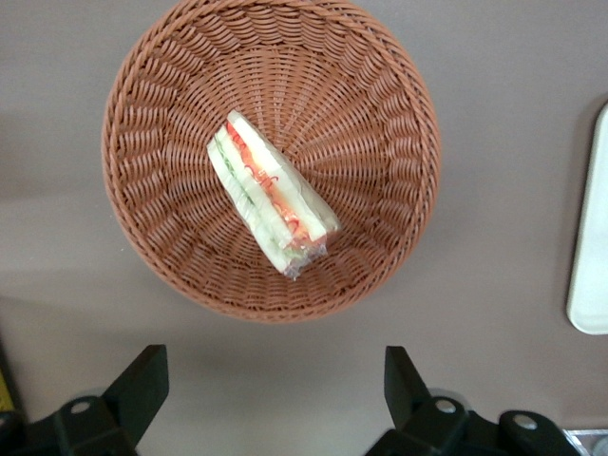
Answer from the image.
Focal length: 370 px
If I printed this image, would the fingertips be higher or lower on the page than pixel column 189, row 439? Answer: higher
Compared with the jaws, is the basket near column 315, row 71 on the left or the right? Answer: right
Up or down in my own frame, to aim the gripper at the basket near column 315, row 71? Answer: up
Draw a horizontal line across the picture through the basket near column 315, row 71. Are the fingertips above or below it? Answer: below
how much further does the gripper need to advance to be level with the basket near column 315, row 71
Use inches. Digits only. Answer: 7.6
